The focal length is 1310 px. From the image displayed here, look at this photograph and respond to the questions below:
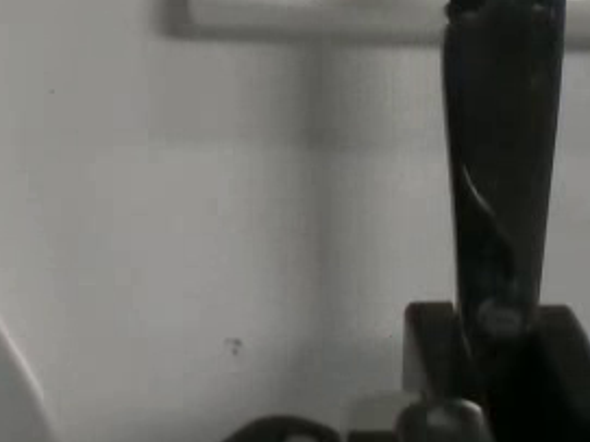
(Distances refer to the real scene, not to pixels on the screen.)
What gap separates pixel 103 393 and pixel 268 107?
0.062m

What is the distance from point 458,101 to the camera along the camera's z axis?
0.174m

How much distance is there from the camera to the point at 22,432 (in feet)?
0.751

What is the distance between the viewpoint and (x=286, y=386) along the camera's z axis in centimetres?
25.2

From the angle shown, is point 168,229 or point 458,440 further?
point 168,229

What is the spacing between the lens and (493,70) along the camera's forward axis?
17.2 cm

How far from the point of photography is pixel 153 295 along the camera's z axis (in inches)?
9.81

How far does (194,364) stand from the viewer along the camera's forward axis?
9.85 inches

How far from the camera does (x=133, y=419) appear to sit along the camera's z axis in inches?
9.81

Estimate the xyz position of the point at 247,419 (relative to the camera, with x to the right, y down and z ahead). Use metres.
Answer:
(-0.009, 0.038, 0.251)

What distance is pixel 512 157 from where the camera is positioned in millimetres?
174

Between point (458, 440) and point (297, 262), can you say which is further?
point (297, 262)

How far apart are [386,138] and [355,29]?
2.2 cm

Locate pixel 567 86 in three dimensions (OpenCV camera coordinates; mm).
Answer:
(53, -26, 256)

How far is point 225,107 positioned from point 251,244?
27mm

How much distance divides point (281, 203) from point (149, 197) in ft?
0.083

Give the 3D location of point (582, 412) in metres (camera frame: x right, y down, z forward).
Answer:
(0.032, 0.021, 0.148)

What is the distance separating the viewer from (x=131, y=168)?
0.249 m

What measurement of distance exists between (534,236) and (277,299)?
0.279 ft
